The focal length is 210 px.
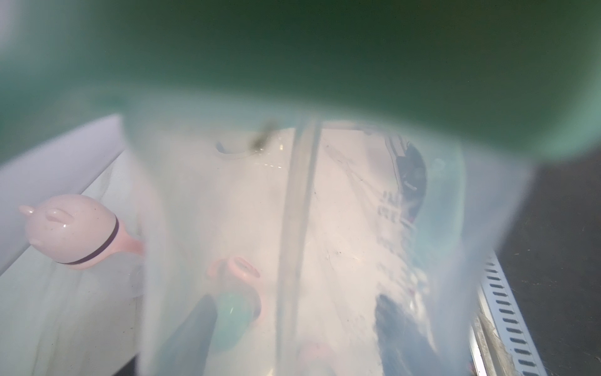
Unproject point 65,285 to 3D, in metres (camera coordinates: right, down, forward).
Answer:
(-0.386, 0.158, 0.353)

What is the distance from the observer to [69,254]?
231mm

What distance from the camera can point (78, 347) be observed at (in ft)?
0.98

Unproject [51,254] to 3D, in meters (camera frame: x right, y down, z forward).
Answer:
(-0.263, 0.070, 0.227)

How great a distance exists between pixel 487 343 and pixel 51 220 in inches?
21.32

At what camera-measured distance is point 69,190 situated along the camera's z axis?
48.4 cm

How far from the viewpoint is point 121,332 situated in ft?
1.01

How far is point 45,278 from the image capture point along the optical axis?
14.27 inches

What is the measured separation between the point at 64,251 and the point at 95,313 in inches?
6.54

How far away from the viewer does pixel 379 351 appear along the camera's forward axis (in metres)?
0.06

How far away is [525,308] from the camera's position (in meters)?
0.31

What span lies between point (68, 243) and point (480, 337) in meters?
0.52

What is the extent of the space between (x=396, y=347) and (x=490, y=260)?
21.9 centimetres

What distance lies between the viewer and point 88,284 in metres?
0.35

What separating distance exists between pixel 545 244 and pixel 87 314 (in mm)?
760

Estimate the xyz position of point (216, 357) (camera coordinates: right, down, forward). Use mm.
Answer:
(-26, 54, 70)

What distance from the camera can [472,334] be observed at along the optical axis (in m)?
0.29
